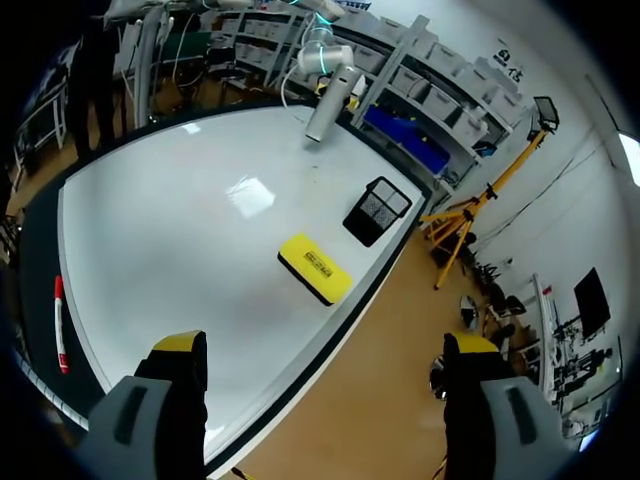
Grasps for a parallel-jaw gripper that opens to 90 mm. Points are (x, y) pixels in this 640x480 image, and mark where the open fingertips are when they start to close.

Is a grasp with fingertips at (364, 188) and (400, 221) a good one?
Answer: Yes

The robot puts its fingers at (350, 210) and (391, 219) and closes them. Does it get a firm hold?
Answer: No

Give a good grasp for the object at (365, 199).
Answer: [[364, 188], [400, 221]]

